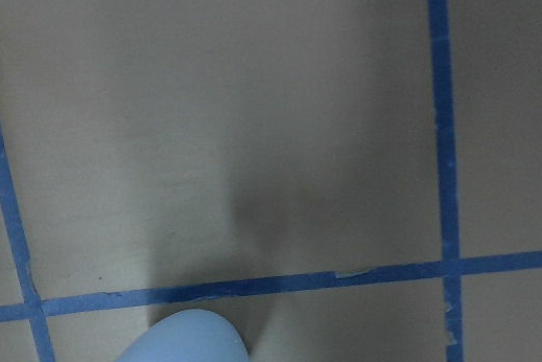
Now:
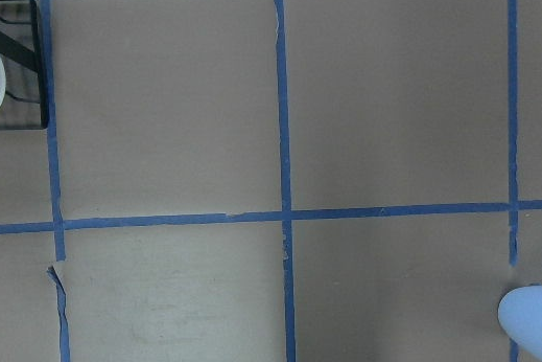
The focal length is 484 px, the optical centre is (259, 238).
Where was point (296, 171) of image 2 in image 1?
[470, 182]
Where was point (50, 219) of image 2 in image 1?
[19, 299]
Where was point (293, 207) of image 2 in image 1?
[464, 253]
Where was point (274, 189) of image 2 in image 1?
[426, 221]
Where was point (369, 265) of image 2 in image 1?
out of view
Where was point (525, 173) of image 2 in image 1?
out of view
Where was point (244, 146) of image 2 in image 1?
[367, 142]
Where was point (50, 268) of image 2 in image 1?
out of view
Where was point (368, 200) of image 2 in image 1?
out of view
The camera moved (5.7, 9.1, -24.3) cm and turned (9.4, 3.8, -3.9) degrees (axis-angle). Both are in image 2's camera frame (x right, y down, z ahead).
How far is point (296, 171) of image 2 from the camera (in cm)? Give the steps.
In image 1: (470, 182)
Lens distortion: small
Without the rotation = (470, 182) rotated by (-9.4, -3.8, 3.9) degrees = (433, 275)
Disparity in x = 433 - 296 = 137 px
Pixels from centre = 433 - 259 = 174 px
Depth = (focal length * move right - pixels from centre * move ahead) / disparity = (484 * 5.7 - 174 * (-24.3)) / 137 = (2758.8 - (-4228.2)) / 137 = 6987 / 137 = 51.0 cm
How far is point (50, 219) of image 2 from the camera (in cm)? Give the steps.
In image 1: (19, 299)
Lens distortion: small
Without the rotation = (19, 299) rotated by (-9.4, -3.8, 3.9) degrees = (-38, 367)
Disparity in y = 367 - 219 = 148 px
Pixels from centre = 367 - 238 = 129 px
Depth = (focal length * move down - pixels from centre * move ahead) / disparity = (484 * 9.1 - 129 * (-24.3)) / 148 = (4404.4 - (-3134.7)) / 148 = 7539.1 / 148 = 50.9 cm
